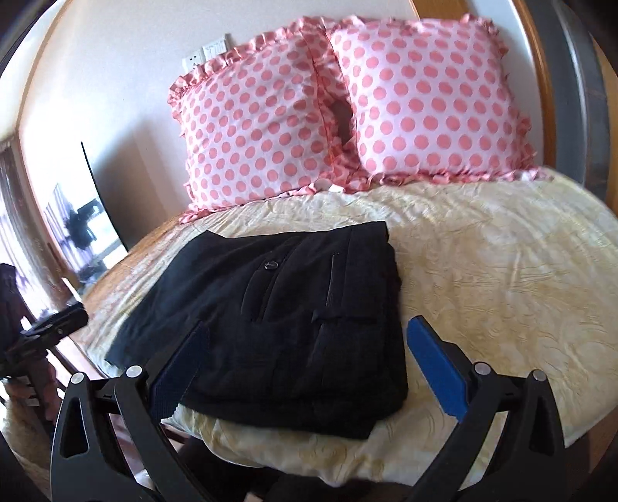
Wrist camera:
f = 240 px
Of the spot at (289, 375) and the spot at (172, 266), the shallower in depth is the spot at (289, 375).
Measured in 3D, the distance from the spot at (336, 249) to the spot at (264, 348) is 11 cm.
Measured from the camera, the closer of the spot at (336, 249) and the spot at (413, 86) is the spot at (336, 249).
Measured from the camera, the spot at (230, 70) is 45 cm away.
